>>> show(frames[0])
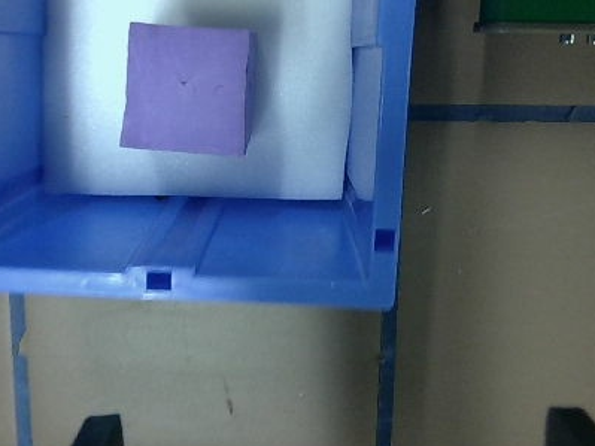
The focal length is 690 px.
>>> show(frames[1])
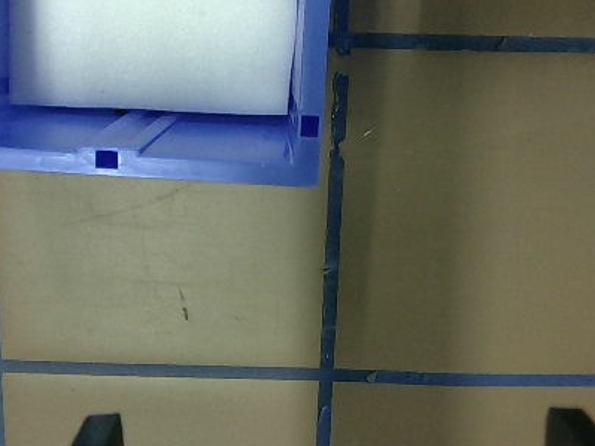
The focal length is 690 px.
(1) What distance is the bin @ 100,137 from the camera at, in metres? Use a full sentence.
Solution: Looking through the camera, the bin @ 100,137 is about 0.357 m away.
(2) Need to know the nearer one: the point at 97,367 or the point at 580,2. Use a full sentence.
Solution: Of the point at 97,367 and the point at 580,2, the camera is closer to the point at 580,2.
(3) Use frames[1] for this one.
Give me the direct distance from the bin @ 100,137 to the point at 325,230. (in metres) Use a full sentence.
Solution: The vector from the bin @ 100,137 to the point at 325,230 has a length of 0.182 m.
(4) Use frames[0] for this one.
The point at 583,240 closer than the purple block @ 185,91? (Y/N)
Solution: N
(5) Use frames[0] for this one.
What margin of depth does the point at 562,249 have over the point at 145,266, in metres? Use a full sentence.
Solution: Relative to the camera, the point at 562,249 is deeper than the point at 145,266 by 0.123 m.
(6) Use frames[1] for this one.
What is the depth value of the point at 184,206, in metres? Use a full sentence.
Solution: The z-distance from the camera to the point at 184,206 is 0.476 m.
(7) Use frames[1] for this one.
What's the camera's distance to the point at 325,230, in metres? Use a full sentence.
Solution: The point at 325,230 appears at a camera distance of 0.482 m.
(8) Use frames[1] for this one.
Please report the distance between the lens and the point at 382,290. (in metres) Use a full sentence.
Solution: The point at 382,290 is at a depth of 0.495 m.
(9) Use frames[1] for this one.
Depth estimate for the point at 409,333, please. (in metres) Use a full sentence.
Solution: Measured from the camera, the point at 409,333 is 0.505 m away.
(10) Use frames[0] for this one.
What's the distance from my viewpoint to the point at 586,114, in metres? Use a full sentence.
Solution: The point at 586,114 sits 0.401 m from the camera.
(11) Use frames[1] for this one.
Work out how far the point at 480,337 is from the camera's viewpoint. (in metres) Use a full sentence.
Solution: From where the picture was taken, the point at 480,337 is about 0.507 m away.
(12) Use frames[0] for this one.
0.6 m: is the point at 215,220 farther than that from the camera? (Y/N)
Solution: N
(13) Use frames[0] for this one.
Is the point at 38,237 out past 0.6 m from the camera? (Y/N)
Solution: N
